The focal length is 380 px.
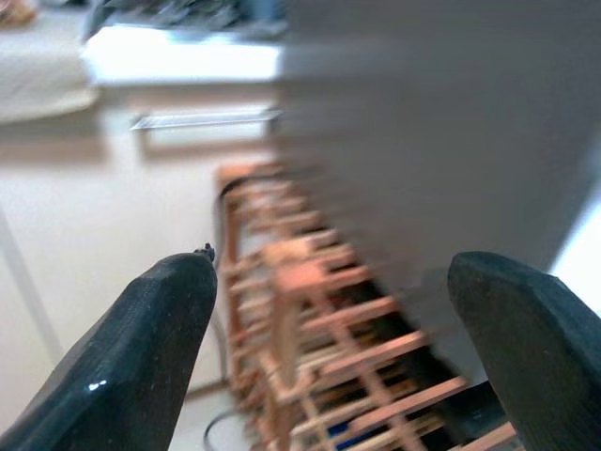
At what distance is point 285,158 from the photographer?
55.6cm

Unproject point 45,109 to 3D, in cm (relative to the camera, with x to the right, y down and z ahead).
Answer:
(-29.8, -13.3, 43.4)

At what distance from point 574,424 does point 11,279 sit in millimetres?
683

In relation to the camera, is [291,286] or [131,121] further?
[131,121]

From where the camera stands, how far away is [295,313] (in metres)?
0.385

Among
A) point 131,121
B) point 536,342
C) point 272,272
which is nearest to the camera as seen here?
point 536,342

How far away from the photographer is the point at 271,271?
0.387 metres

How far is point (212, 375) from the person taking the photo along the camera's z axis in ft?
2.812

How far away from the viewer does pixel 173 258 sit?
0.086 metres

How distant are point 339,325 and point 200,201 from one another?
0.348 m

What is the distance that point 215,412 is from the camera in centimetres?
86.0

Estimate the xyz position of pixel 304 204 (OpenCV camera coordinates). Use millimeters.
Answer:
(0, -28, 518)

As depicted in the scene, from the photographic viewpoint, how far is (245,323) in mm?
736

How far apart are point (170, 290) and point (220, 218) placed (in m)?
0.558

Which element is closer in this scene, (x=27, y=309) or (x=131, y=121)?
(x=131, y=121)

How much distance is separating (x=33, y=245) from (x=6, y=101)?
212mm

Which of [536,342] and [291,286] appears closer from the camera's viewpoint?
[536,342]

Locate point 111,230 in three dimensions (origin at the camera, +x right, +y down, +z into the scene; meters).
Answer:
(-0.288, 0.008, 0.565)

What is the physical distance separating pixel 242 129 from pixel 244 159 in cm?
4.7

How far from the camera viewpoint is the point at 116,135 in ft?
1.622

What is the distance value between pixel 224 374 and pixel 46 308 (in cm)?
41.2

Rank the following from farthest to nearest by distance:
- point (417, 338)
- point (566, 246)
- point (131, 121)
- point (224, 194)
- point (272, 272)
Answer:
point (224, 194)
point (131, 121)
point (272, 272)
point (417, 338)
point (566, 246)

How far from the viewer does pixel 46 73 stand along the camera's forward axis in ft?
1.369
